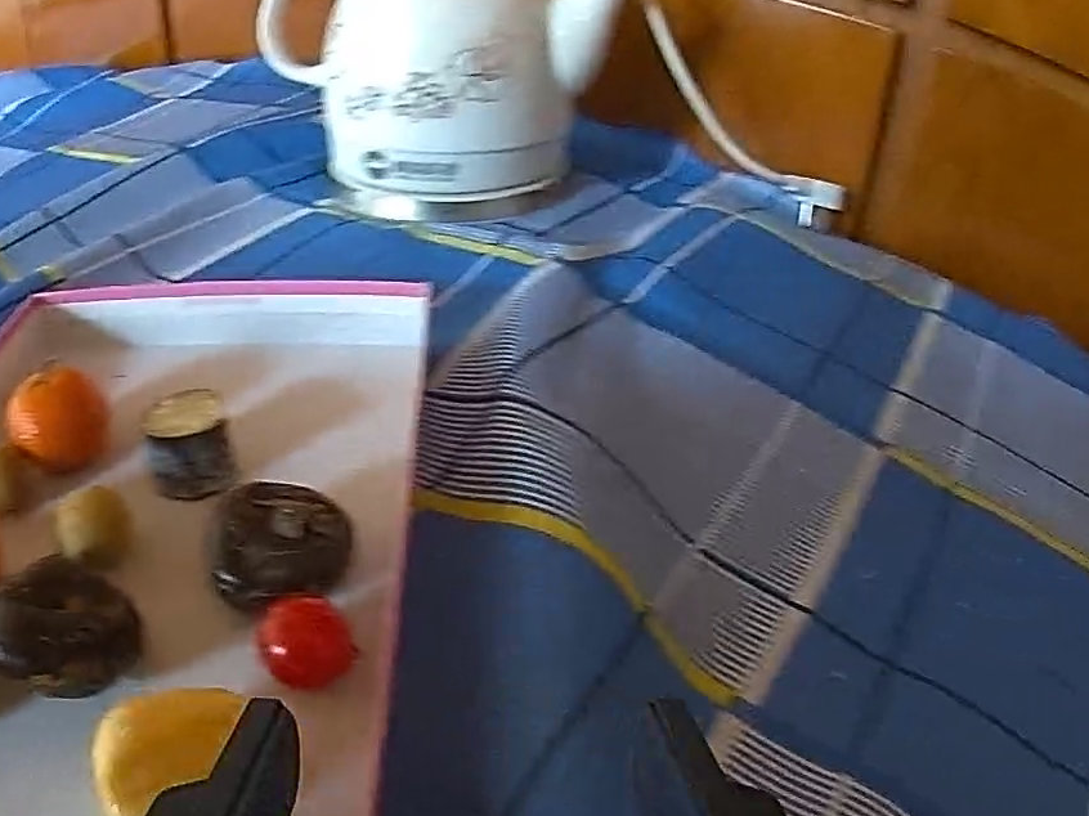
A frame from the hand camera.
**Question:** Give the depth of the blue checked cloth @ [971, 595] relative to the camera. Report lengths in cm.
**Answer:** Depth: 25.2 cm.

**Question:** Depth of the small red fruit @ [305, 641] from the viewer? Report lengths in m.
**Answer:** Close to 0.202 m.

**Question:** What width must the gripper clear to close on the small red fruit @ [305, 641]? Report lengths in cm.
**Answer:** roughly 2.4 cm

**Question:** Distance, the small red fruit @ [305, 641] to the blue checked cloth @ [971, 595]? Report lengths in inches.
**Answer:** Estimated: 9.3 in.

